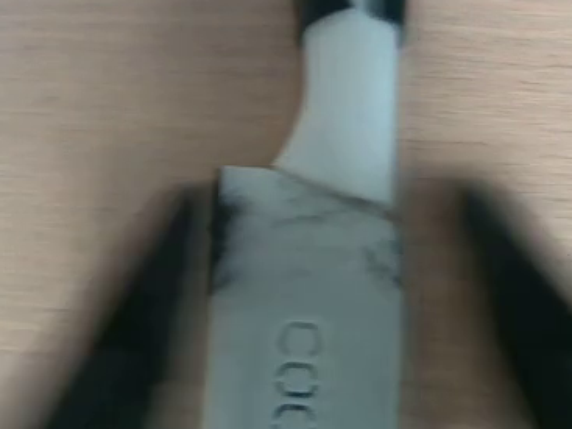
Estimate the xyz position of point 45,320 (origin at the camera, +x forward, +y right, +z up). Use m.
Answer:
(0.136, -0.064, -0.028)

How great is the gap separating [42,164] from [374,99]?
0.095 metres

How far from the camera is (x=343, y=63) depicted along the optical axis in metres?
0.128

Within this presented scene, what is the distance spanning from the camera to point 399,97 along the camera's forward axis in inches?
5.72

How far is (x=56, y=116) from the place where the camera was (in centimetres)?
14.7

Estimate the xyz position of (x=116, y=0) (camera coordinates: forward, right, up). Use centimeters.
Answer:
(15.4, -5.2, 6.6)

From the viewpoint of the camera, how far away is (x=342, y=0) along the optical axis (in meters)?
0.129

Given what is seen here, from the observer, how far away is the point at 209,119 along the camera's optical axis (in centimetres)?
14.6

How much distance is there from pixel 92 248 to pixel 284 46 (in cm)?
8.0

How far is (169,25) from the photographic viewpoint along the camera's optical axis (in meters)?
0.152

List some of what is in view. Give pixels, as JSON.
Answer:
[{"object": "knife", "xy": [317, 244]}]

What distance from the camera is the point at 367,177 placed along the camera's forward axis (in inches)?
4.81

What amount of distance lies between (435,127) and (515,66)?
0.100 feet

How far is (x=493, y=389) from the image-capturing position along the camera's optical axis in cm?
12.8
